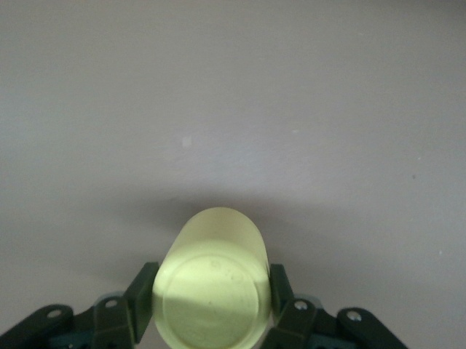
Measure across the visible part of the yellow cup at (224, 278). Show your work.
Physical size ≈ 5.3 cm
Endpoints: (155, 278), (268, 278)
Apparent size = 268 - 155 = 113 px
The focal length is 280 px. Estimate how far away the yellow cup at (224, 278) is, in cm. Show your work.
Distance from the camera = focal length × physical size / apparent size = 280 × 5.3 / 113 = 13.1 cm
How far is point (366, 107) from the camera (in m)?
0.24
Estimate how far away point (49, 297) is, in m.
0.24
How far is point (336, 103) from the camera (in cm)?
24.5
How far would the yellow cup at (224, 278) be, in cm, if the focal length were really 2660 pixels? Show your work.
Distance from the camera = focal length × physical size / apparent size = 2660 × 5.3 / 113 = 124.8 cm
